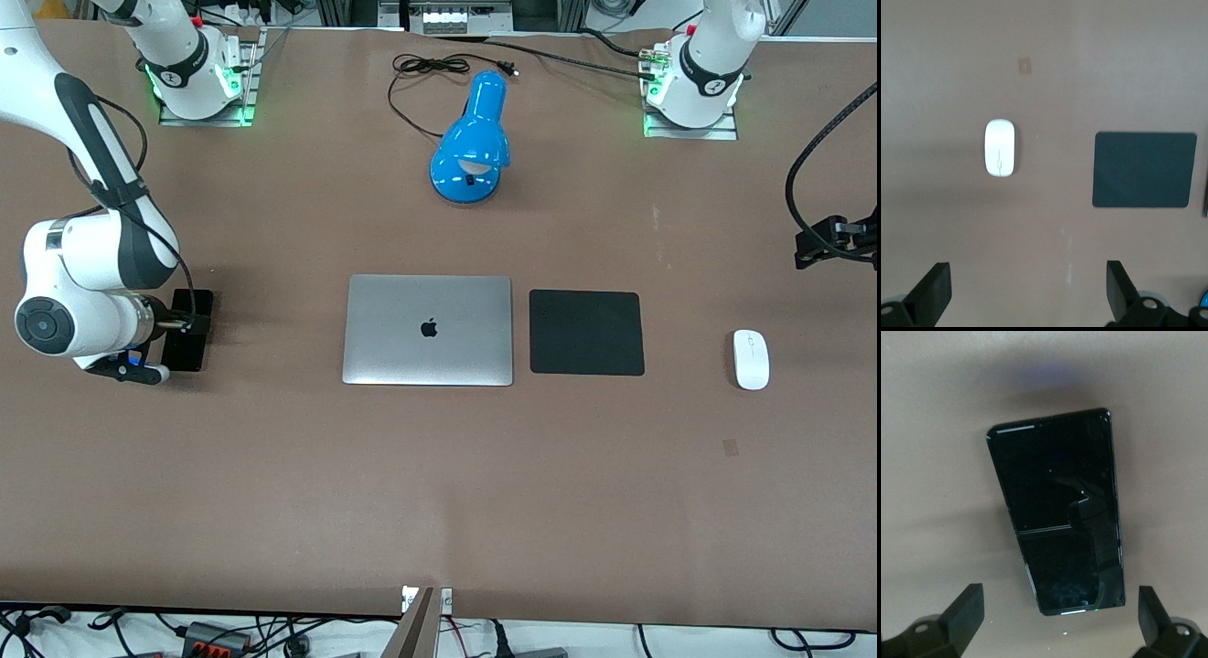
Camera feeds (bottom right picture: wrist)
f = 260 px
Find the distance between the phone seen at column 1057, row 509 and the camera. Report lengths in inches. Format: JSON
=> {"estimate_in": 6.6}
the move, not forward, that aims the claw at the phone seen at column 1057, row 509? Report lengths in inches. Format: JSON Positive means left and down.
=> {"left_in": 0.2, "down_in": -2.0}
